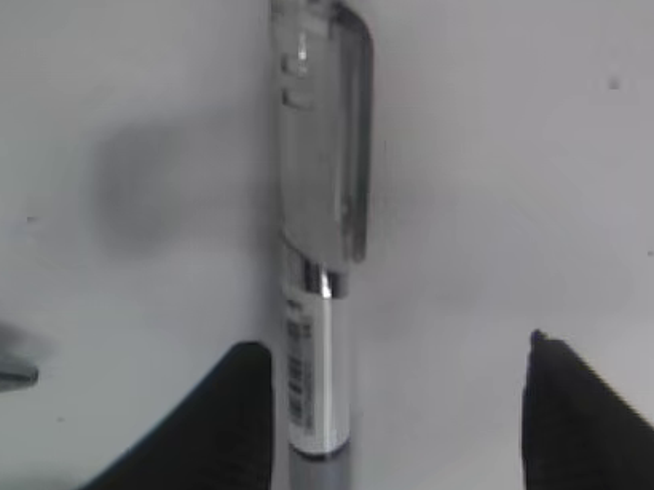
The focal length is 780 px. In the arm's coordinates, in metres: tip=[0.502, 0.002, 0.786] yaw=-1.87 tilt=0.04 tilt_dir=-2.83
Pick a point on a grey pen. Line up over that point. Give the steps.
Grey pen: at (313, 315)
Spot straight below the gripper: (396, 310)
Error right in the image ≈ -0.014 m
Error up in the image ≈ 0.004 m
Image right, in the arm's axes = (cos(yaw), sin(yaw)) = (cos(-1.87), sin(-1.87)) = (-0.295, -0.956)
Image up, in the arm's axes = (-sin(yaw), cos(yaw)) = (0.956, -0.295)
Move = error right * image right + error up * image up = -0.014 * (-0.295, -0.956) + 0.004 * (0.956, -0.295) = (0.008, 0.012) m
Target = tip + move = (0.502, 0.002) + (0.008, 0.012) = (0.510, 0.014) m
Length of the move = sqrt(0.008^2 + 0.012^2) = 0.014 m
Lined up already (within 0.02 m)? 0.014 < 0.02, so yes
